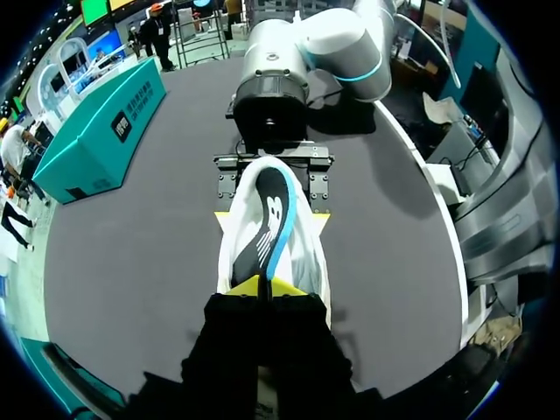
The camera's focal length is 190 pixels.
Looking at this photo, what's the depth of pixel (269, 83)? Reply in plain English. In this image, the depth of pixel (269, 83) is roughly 0.126 m.
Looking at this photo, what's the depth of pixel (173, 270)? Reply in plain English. In this image, the depth of pixel (173, 270) is roughly 0.209 m.
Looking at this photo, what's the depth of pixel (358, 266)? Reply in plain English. In this image, the depth of pixel (358, 266) is roughly 0.215 m.
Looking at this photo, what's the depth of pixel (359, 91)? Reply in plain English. In this image, the depth of pixel (359, 91) is roughly 0.237 m.
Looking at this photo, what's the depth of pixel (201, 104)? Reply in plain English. In this image, the depth of pixel (201, 104) is roughly 0.375 m.
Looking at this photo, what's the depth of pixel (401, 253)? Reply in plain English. In this image, the depth of pixel (401, 253) is roughly 0.220 m.
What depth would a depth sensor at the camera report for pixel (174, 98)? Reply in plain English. The camera is separated from pixel (174, 98) by 0.404 m.
